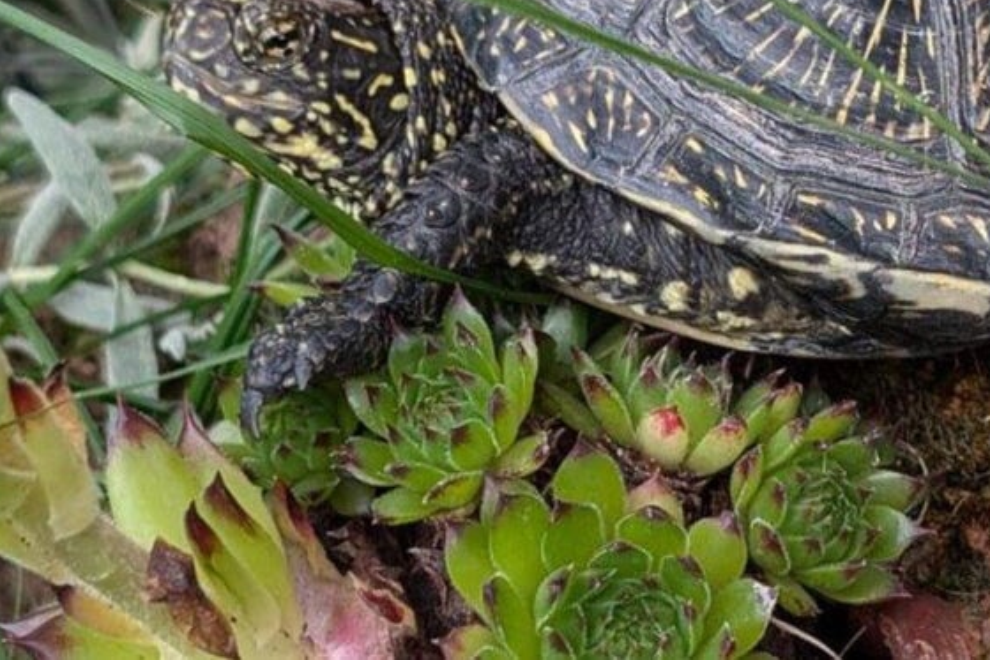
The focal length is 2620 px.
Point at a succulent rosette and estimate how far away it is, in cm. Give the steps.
Position in the image: (603, 577)
Opposite edges: (448, 563), (773, 591)
Apparent size = √((773 - 448)² + (591 - 563)²) = 326 px
Physical size ≈ 3.7 cm
Depth = focal length × physical size / apparent size = 2620 × 3.7 / 326 = 29.7 cm
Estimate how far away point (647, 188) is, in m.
0.341
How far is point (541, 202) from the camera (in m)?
0.350
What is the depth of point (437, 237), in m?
0.340
